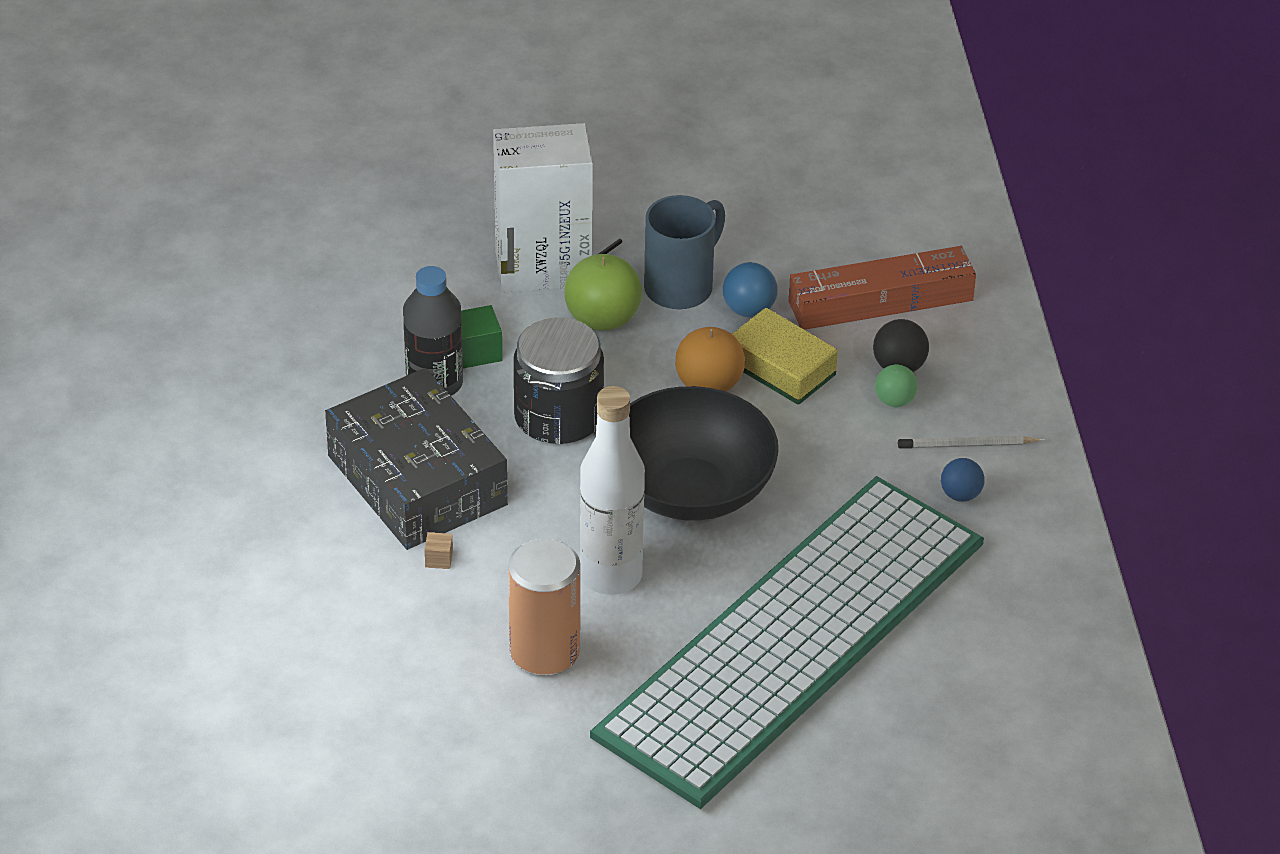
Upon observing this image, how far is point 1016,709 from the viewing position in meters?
3.212

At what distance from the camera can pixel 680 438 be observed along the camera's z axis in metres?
3.447

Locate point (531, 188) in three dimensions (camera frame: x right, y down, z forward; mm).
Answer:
(-110, -242, 3520)

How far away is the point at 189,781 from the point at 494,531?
0.414 meters

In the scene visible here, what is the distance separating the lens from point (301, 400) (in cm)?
349.4

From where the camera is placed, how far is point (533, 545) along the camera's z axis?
318.4cm

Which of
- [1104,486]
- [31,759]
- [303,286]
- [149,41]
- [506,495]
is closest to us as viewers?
[31,759]

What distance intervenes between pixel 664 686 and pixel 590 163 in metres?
0.594

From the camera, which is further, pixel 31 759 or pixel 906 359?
pixel 906 359

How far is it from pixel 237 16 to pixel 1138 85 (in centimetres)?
155.8

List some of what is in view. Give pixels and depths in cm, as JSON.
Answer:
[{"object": "box", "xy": [541, 204], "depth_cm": 353.7}, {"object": "pencil", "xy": [966, 441], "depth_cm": 345.4}]

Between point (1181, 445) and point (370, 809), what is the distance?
1655 mm

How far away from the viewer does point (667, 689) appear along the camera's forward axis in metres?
3.201

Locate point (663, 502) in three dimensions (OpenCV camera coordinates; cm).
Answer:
(2.2, 7.2, 332.2)

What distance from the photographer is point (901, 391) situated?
11.387 feet

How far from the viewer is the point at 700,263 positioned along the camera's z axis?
3.565 meters

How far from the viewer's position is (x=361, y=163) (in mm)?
3761

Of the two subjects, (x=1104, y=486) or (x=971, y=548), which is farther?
(x=1104, y=486)
